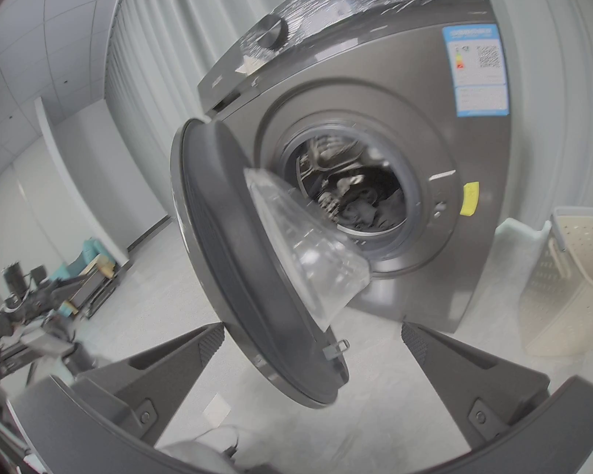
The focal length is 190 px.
Does the camera see point (160,197) from a shorter distance than point (442,97)? no
how far away is point (341,78) from the camera in this shot
(in inches) ~8.4 in
Measured from the camera, is point (367,235) farther than point (147,134)? no
